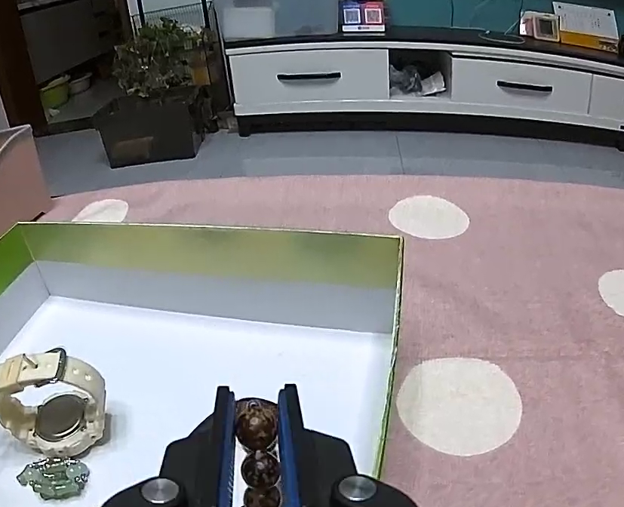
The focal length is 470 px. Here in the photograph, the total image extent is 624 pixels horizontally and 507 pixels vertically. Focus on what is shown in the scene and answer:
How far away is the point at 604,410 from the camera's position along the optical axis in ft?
0.732

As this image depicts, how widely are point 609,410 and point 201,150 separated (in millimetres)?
1725

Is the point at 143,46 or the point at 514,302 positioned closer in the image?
the point at 514,302

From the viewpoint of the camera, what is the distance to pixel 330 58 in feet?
5.255

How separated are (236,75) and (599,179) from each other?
140.4 centimetres

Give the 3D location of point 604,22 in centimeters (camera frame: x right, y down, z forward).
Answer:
(132.8, -103.6, 158.2)

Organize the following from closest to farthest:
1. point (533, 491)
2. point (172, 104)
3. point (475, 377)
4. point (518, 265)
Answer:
1. point (533, 491)
2. point (475, 377)
3. point (518, 265)
4. point (172, 104)

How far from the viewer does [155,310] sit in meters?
0.313

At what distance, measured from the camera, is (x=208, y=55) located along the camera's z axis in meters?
1.776

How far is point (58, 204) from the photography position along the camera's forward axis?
1.576 ft

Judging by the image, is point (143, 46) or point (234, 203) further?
point (143, 46)

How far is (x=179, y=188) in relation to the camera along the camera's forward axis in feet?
1.512

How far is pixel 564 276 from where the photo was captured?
1.072 feet

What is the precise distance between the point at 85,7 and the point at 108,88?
2.461 ft

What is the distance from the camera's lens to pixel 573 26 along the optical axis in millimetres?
1624

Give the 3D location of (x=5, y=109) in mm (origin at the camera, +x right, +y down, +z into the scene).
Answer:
(-1710, -858, 2139)

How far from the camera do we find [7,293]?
286 mm

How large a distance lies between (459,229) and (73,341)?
319mm

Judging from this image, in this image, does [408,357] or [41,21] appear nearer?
[408,357]

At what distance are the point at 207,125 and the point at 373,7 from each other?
830mm

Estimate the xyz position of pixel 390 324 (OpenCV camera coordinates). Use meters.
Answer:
(0.048, 0.042, 0.278)

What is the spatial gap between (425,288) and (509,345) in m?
0.076

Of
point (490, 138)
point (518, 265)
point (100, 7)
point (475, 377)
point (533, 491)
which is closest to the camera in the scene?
point (533, 491)
